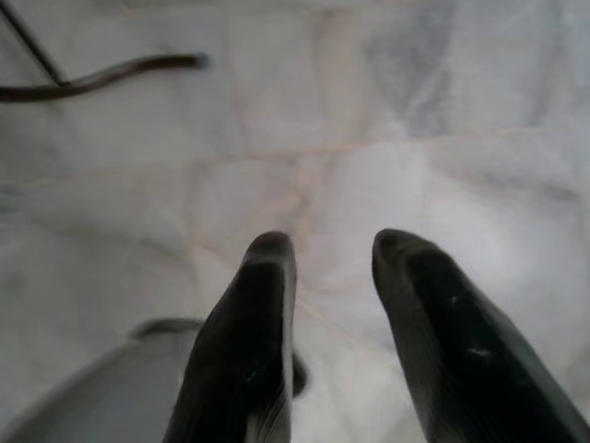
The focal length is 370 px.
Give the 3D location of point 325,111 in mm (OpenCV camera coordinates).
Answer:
(57, -192, 671)

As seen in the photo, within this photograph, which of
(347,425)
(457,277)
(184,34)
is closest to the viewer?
(457,277)

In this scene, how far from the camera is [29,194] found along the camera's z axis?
0.825 metres

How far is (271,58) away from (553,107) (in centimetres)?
53.8

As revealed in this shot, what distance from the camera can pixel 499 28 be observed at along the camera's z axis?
703 mm

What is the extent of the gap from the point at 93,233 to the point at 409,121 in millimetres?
673

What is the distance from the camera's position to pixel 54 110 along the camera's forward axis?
82.8 cm

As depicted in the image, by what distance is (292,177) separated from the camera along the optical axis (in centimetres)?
65.6

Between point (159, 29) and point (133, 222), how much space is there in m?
0.427

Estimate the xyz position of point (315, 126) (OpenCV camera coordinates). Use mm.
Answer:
(39, -162, 667)

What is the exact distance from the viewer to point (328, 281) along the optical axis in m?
0.643

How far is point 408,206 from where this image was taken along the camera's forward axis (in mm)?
646

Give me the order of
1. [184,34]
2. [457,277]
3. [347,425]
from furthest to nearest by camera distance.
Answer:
[184,34] > [347,425] > [457,277]

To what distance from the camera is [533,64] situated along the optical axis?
698 mm

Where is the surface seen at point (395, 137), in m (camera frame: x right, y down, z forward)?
(0.179, -0.140, 0.655)

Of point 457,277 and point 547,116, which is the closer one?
point 457,277

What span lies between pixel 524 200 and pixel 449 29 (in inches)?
13.44

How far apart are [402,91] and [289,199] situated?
0.282m

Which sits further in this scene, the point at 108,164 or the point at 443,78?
the point at 108,164

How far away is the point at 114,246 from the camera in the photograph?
0.750 m

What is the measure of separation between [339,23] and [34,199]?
755 mm

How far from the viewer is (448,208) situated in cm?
64.4

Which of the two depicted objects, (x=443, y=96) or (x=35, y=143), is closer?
(x=443, y=96)
